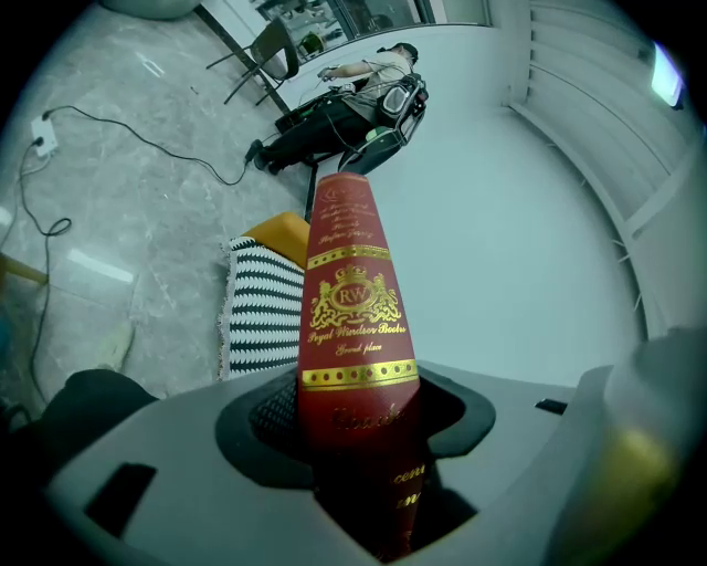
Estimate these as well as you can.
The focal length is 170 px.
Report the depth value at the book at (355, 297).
~9.1 cm
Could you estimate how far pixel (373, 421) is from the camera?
~6.5 cm
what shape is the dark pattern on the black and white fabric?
zigzag stripes
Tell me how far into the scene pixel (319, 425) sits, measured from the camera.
~6.9 cm
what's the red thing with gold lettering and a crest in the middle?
It's a book, seen with its spine or cover facing the camera.
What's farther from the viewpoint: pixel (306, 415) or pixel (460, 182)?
Pixel (460, 182)
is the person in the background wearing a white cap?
No, the cap is black or very dark, not white.
